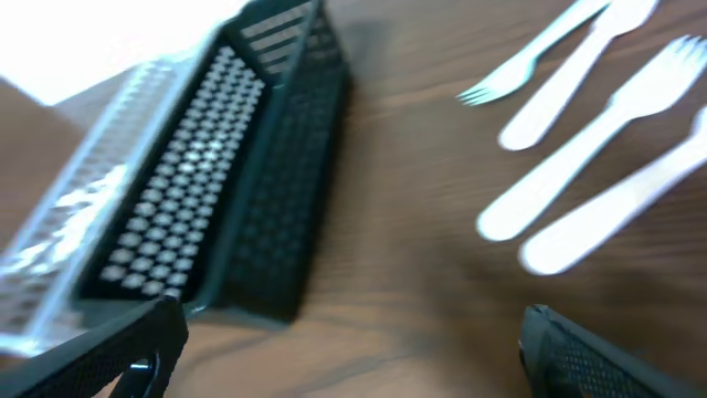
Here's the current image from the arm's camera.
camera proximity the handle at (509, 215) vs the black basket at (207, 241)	handle
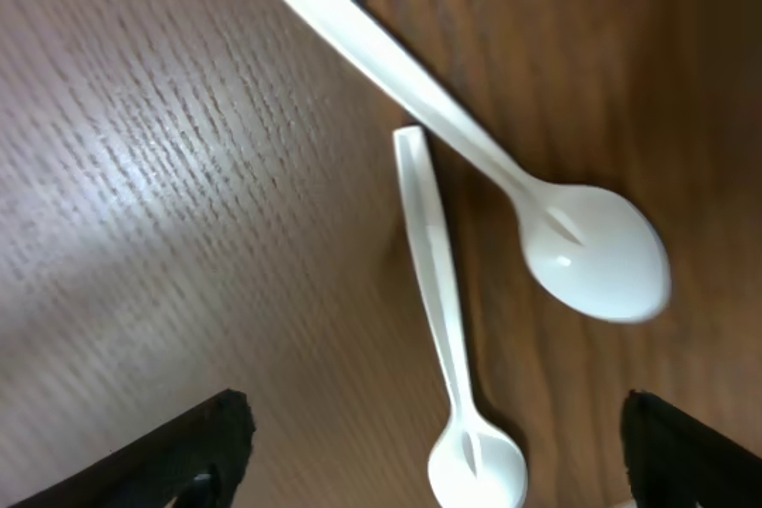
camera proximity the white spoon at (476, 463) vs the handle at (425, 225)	handle
